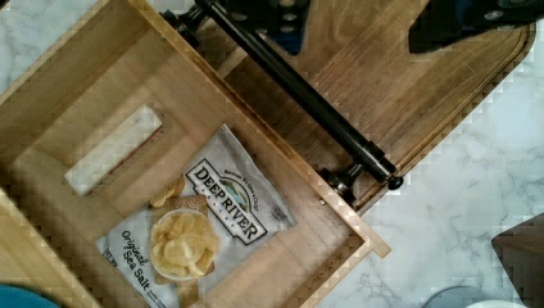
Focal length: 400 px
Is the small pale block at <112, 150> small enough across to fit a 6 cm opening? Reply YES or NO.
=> YES
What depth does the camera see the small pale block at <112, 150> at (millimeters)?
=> 418 mm
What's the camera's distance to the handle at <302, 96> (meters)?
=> 0.383 m
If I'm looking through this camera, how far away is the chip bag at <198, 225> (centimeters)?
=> 39.8 cm
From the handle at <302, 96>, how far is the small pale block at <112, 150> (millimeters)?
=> 208 mm
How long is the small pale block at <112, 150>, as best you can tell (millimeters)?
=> 117 mm
